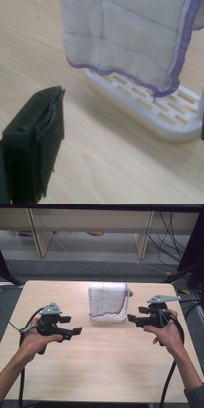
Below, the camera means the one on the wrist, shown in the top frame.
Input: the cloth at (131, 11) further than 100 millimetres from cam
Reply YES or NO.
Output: YES
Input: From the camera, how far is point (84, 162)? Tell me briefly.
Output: The range from the camera to point (84, 162) is 278 millimetres.
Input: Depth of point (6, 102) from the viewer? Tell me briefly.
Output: From the viewpoint of this photo, point (6, 102) is 343 millimetres away.
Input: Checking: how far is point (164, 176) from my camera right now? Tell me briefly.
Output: Measured from the camera, point (164, 176) is 257 millimetres away.
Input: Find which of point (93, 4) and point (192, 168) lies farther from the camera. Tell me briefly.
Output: Of point (93, 4) and point (192, 168), the more remote from the camera is point (192, 168).
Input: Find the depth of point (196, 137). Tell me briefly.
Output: From the viewpoint of this photo, point (196, 137) is 272 millimetres away.
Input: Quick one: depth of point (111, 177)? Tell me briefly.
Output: The z-distance from the camera to point (111, 177) is 264 millimetres.
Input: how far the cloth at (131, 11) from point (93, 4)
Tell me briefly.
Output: distance from the cloth at (131, 11) to point (93, 4) is roughly 43 millimetres
